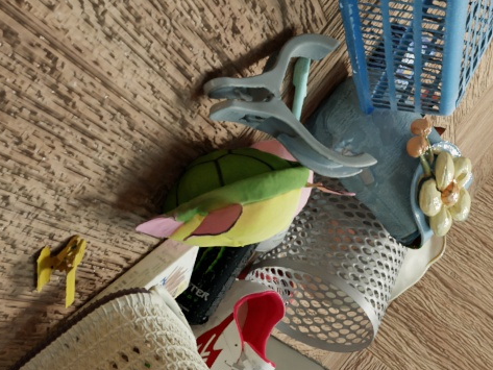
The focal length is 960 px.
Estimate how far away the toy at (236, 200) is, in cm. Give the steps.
Endpoints: (136, 229), (313, 170)
Actual size ≈ 16.1 cm
Apparent size = sqrt((313 - 136)^2 + (229 - 170)^2) = 187 px
Depth = focal length * actual size / apparent size = 960 * 16.1 / 187 = 82.7 cm
